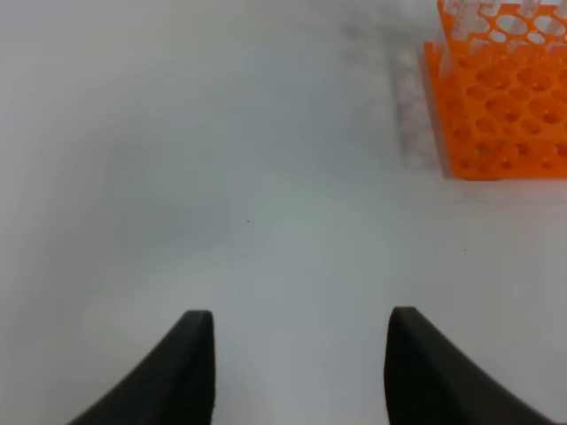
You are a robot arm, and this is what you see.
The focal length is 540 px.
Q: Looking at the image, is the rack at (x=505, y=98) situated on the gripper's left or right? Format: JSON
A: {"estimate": "right"}
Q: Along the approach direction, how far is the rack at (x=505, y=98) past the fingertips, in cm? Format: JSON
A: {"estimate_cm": 35}
